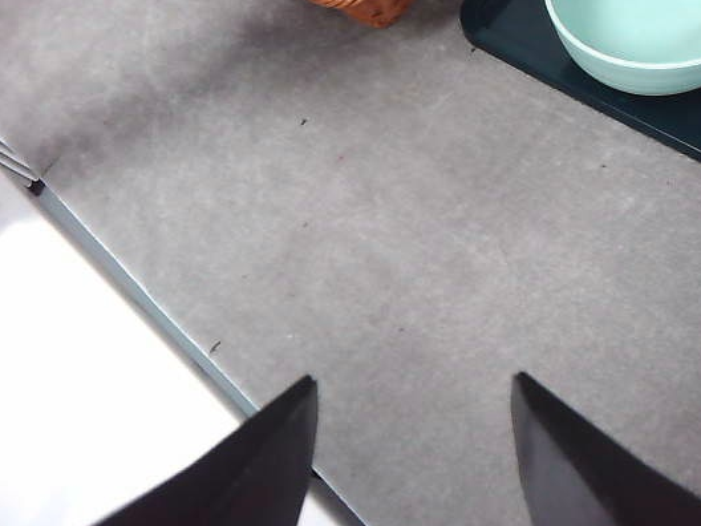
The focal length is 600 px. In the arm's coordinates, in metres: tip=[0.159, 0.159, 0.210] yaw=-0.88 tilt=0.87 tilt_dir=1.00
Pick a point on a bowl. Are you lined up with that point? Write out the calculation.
Bowl: at (659, 13)
Spot straight below the gripper: (539, 475)
Gap right in the image: about 0.090 m
Gap up in the image: about 0.251 m
Image right, in the arm's axes = (cos(yaw), sin(yaw)) = (cos(-0.88), sin(-0.88)) = (0.637, -0.771)
Image up, in the arm's axes = (-sin(yaw), cos(yaw)) = (0.771, 0.637)
Move = gap right * image right + gap up * image up = 0.090 * (0.637, -0.771) + 0.251 * (0.771, 0.637) = (0.251, 0.090) m
New position = tip + move = (0.159, 0.159) + (0.251, 0.090) = (0.410, 0.249) m
Length of the move = sqrt(0.251^2 + 0.090^2) = 0.267 m
Lined up (within 0.02 m)? 0.267 >= 0.02, so no
